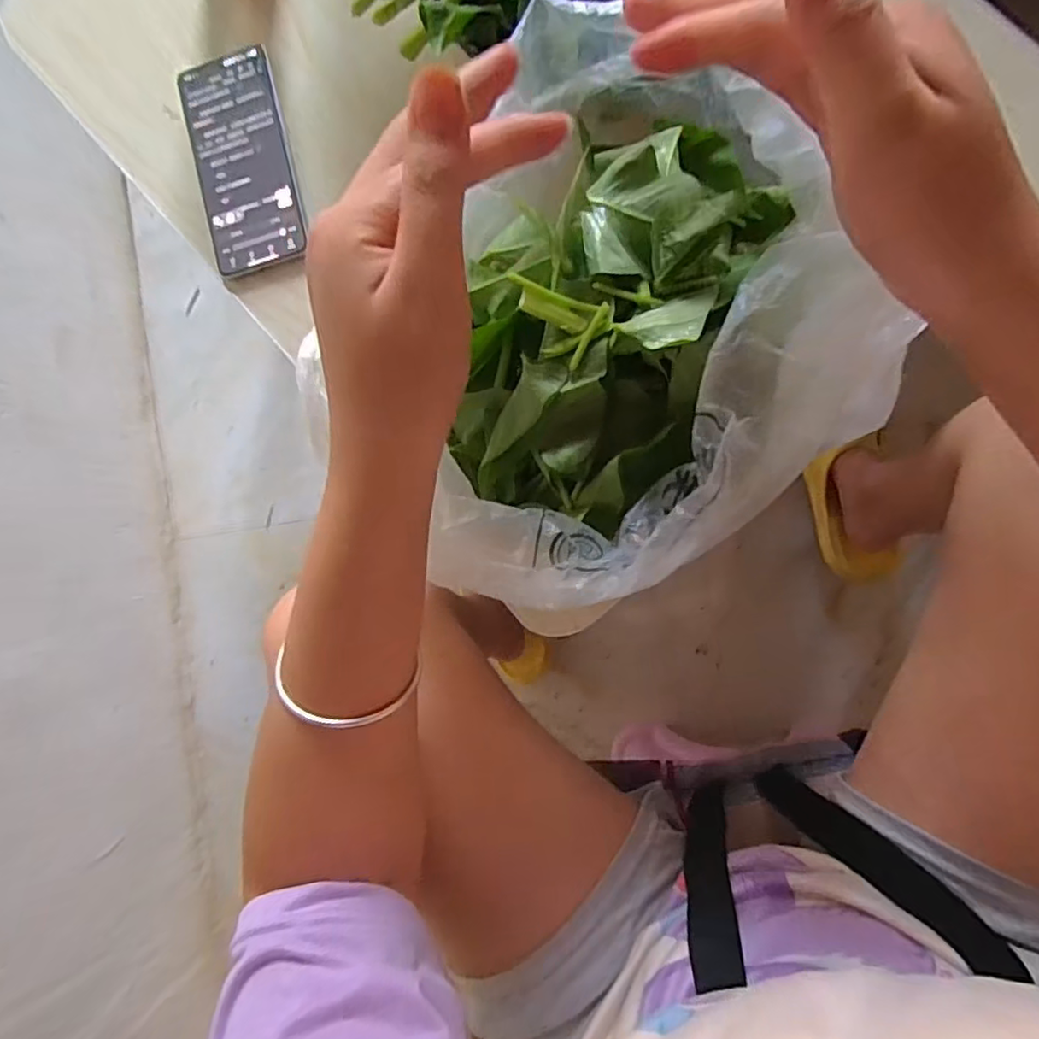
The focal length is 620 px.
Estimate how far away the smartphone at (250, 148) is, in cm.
46.6
